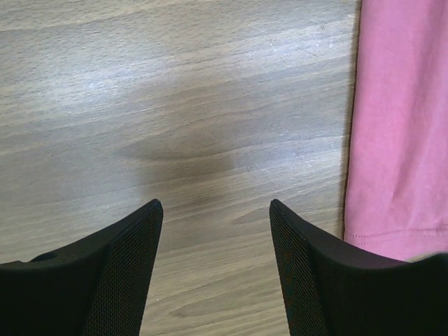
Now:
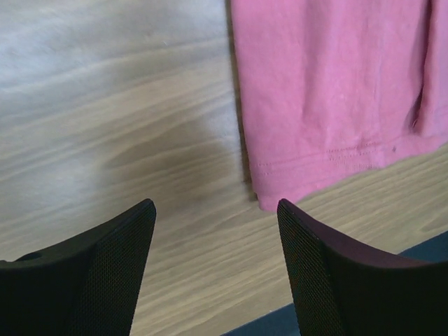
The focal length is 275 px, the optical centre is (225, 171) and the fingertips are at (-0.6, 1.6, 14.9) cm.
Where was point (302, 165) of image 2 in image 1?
[388, 240]
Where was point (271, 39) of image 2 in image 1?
[379, 140]
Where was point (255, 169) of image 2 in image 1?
[351, 238]
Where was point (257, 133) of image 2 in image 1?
[357, 210]
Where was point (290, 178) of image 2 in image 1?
[378, 249]
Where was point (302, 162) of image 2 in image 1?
[388, 237]
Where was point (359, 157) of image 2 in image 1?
[437, 238]
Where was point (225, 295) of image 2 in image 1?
out of view
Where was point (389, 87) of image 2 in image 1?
out of view
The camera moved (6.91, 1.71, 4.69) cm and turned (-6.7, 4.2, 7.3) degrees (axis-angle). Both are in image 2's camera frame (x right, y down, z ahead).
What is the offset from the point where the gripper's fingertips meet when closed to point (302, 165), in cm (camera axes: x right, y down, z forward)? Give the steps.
Match in image 1: (388, 240)
Lens distortion: small
Corrected for the turn = (388, 240) rotated by (6.7, -4.2, -7.3) degrees = (364, 186)
Parallax in x = 364 - 302 = 62 px
Pixels from centre = 364 - 225 = 139 px
Depth = (focal length * move right - pixels from centre * move ahead) / parallax = (275 * 6.91 - 139 * 4.69) / 62 = (1900.25 - 651.91) / 62 = 1248.34 / 62 = 20.1 cm
Right of the camera = (x - centre x) * depth / focal length = (302 - 225) * 20.1 / 275 = 5.6 cm
Down from the camera = (y - centre y) * depth / focal length = (165 - 171) * 20.1 / 275 = -0.4 cm
From the fingertips = (right, down, depth) - fingertips = (5.6, -0.4, 20.1) - (-0.6, 1.6, 14.9) = (6.2, -2.0, 5.2) cm
If I closed now, would that point be between the fingertips? no
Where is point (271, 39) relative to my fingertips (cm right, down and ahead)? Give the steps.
Match in image 1: (379, 140)
Lens distortion: small
Corrected for the turn = (379, 140) rotated by (6.7, -4.2, -7.3) degrees = (350, 91)
Parallax in x = 350 - 271 = 79 px
Pixels from centre = 350 - 225 = 125 px
Depth = (focal length * move right - pixels from centre * move ahead) / parallax = (275 * 6.91 - 125 * 4.69) / 79 = (1900.25 - 586.25) / 79 = 1314 / 79 = 16.6 cm
Right of the camera = (x - centre x) * depth / focal length = (271 - 225) * 16.6 / 275 = 2.8 cm
Down from the camera = (y - centre y) * depth / focal length = (39 - 171) * 16.6 / 275 = -8.0 cm
From the fingertips = (right, down, depth) - fingertips = (2.8, -8.0, 16.6) - (-0.6, 1.6, 14.9) = (3.4, -9.6, 1.7) cm
If I closed now, would that point be between the fingertips? no
